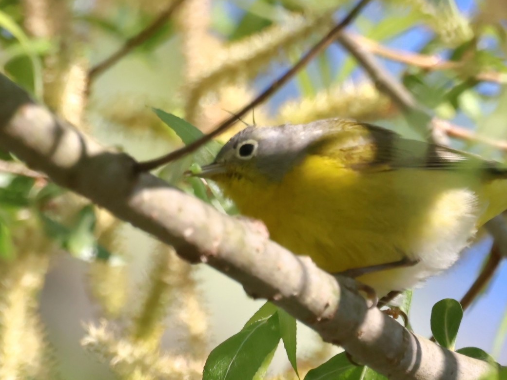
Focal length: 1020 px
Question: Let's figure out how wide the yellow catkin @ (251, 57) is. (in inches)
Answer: 0.4 inches.

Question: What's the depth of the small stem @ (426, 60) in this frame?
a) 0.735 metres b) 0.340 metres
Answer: b)

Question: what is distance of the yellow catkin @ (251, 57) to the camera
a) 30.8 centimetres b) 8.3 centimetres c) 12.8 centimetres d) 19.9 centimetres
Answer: a)

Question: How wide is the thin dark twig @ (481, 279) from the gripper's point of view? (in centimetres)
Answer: 0.3 centimetres.

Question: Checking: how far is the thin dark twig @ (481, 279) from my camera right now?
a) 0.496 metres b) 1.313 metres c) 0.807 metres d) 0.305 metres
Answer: d)

